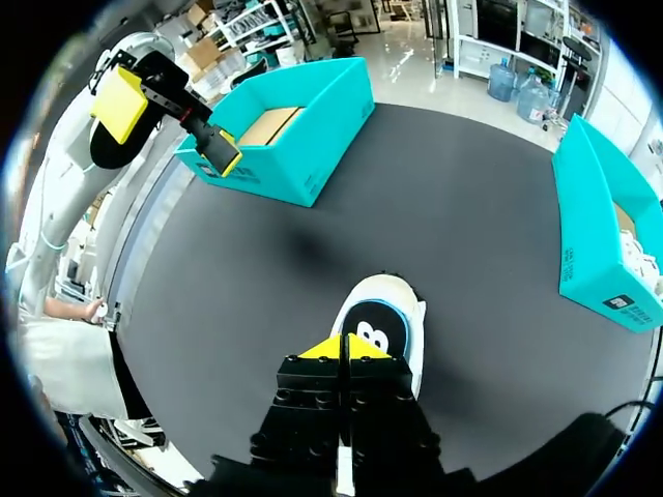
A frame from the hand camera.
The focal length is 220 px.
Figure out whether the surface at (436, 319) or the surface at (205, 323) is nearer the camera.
surface at (436, 319)
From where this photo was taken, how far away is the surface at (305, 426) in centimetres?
5.2
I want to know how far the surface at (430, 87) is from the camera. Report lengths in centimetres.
157.8
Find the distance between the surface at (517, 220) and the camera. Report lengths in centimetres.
25.9
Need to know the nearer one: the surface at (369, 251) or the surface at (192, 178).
surface at (369, 251)
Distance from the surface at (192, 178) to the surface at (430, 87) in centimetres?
222.2
